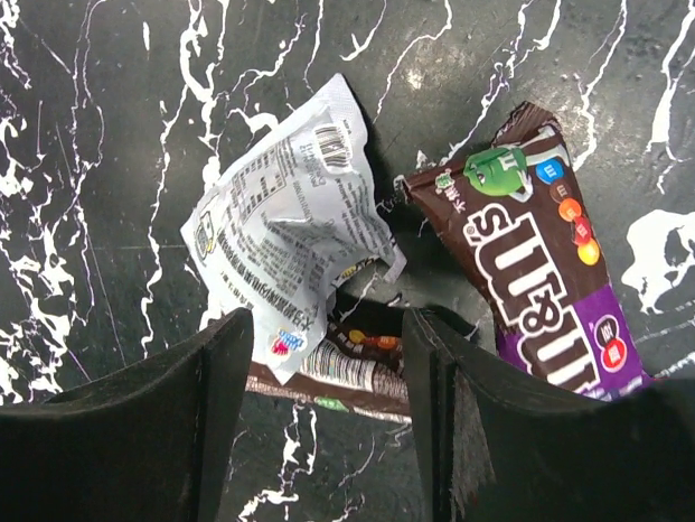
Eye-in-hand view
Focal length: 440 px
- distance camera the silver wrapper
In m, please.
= 0.160
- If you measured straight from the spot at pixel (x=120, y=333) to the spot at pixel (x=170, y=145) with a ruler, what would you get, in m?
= 0.114
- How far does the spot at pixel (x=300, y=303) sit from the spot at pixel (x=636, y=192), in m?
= 0.128
